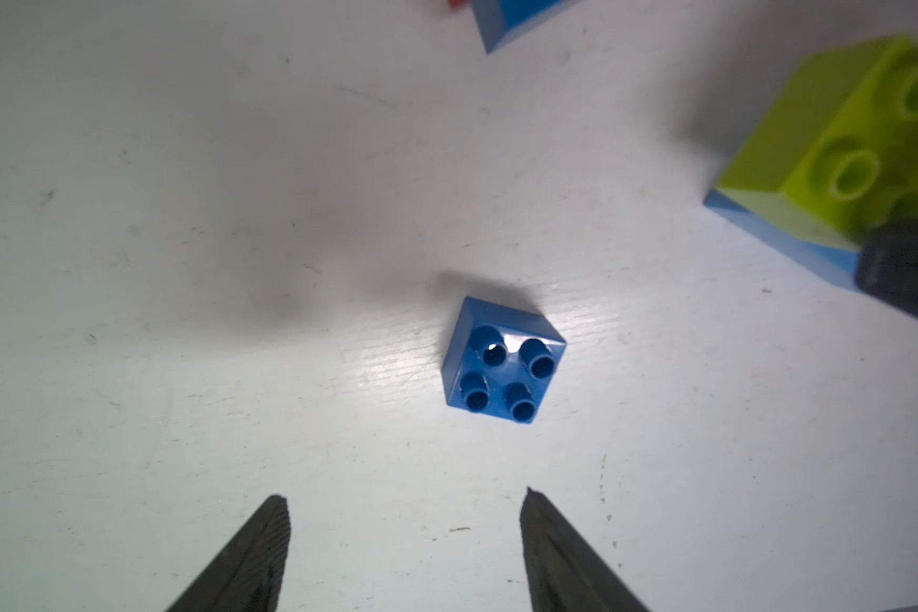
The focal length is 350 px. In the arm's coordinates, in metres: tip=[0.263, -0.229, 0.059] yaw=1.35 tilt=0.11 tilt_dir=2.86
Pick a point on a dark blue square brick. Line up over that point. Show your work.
Dark blue square brick: pixel (506, 348)
Where the gripper would land: (408, 402)
Gap right in the image: about 0.029 m
Gap up in the image: about 0.034 m
Image right, in the arm's axes = (cos(yaw), sin(yaw)) = (cos(1.35), sin(1.35)) = (0.219, 0.976)
Image up, in the arm's axes = (-sin(yaw), cos(yaw)) = (-0.976, 0.219)
Move = gap right * image right + gap up * image up = 0.029 * (0.219, 0.976) + 0.034 * (-0.976, 0.219) = (-0.027, 0.036) m
Target = tip + move = (0.263, -0.229) + (-0.027, 0.036) = (0.236, -0.193) m
Length of the move = sqrt((-0.027)^2 + 0.036^2) = 0.045 m
Lined up to begin with (within 0.02 m)? 0.045 >= 0.02, so no
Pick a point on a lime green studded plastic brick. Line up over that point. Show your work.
Lime green studded plastic brick: pixel (822, 170)
Where the gripper would land: (408, 402)
Gap right in the image: about 0.093 m
Gap up in the image: about 0.081 m
Image right, in the arm's axes = (cos(yaw), sin(yaw)) = (cos(1.35), sin(1.35)) = (0.219, 0.976)
Image up, in the arm's axes = (-sin(yaw), cos(yaw)) = (-0.976, 0.219)
Move = gap right * image right + gap up * image up = 0.093 * (0.219, 0.976) + 0.081 * (-0.976, 0.219) = (-0.059, 0.109) m
Target = tip + move = (0.263, -0.229) + (-0.059, 0.109) = (0.204, -0.120) m
Length of the move = sqrt((-0.059)^2 + 0.109^2) = 0.124 m
Lined up to begin with (within 0.02 m)? 0.124 >= 0.02, so no
